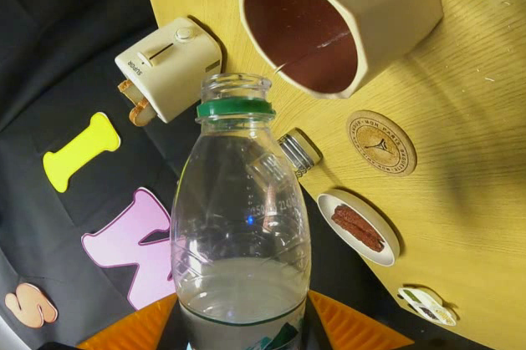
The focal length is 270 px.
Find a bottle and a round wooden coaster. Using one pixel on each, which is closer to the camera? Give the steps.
Bottle: at (238, 217), depth ≈ 9.6 cm
Round wooden coaster: at (380, 140), depth ≈ 27.9 cm
Compare the depths: 9.6 < 27.9
Answer: bottle
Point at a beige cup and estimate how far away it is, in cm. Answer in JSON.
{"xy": [365, 15], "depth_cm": 8.2}
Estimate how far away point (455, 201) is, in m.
0.229
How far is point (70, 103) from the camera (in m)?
0.715
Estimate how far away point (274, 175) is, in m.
0.102
